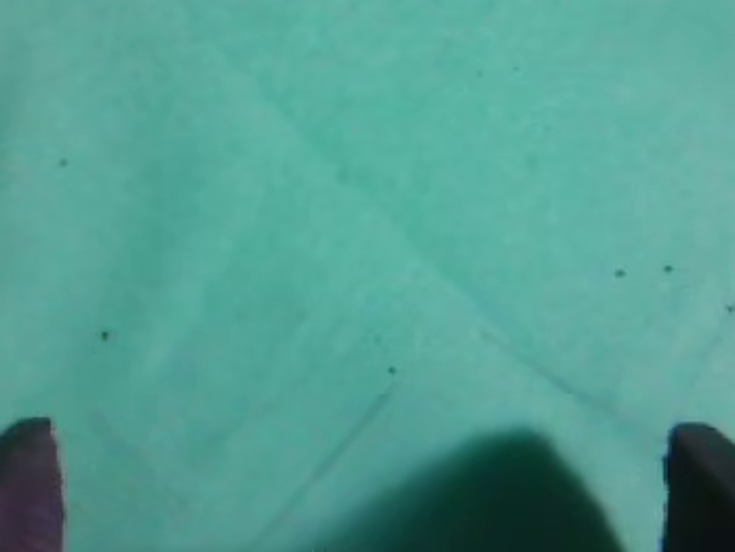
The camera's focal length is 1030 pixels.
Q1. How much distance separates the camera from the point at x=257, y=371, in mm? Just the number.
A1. 152

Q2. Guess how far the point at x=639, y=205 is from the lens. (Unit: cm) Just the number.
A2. 15.8

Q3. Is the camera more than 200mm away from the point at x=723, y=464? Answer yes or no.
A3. No

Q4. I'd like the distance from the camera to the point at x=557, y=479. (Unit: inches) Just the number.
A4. 5.8

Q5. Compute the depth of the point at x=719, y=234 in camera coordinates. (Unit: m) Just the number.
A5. 0.158

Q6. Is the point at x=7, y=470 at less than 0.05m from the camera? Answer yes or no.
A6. No

